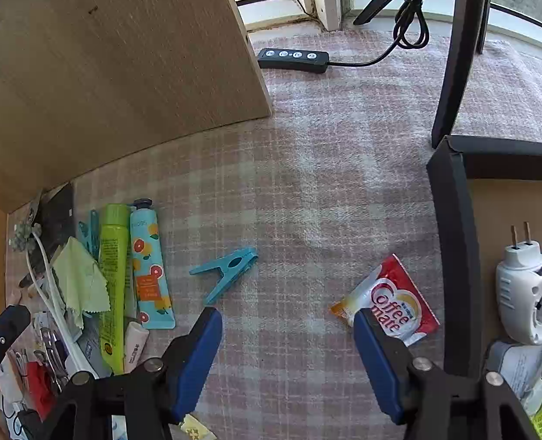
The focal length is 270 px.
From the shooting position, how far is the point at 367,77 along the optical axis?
0.207 m

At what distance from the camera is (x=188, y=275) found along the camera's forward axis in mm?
206

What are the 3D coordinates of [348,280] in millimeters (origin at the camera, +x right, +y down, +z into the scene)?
(54, 41, 177)

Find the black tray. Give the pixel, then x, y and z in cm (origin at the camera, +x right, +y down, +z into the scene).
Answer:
[455, 257], at (11.7, 2.2, 14.0)

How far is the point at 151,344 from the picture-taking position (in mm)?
205

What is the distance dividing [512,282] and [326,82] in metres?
0.219

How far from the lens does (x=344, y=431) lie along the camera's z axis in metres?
0.158

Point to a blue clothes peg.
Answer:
(226, 272)

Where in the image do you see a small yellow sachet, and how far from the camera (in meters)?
(197, 428), 0.184 meters

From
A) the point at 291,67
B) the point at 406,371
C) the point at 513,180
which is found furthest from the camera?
the point at 291,67

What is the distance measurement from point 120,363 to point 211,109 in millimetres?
242

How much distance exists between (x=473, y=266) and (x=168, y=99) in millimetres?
246

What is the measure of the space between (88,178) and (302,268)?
0.851 ft

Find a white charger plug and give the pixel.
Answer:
(531, 296)

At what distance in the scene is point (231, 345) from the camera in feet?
0.607

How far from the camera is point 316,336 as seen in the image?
17.4 centimetres

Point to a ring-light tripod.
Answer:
[460,40]

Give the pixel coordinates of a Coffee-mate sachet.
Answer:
(390,303)

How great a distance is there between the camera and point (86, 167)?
25.4cm

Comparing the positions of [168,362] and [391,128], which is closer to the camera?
[168,362]

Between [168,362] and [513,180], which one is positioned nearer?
[168,362]

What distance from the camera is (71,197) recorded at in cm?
25.9

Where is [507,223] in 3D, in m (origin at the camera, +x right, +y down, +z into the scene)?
(0.184, -0.002, 0.148)
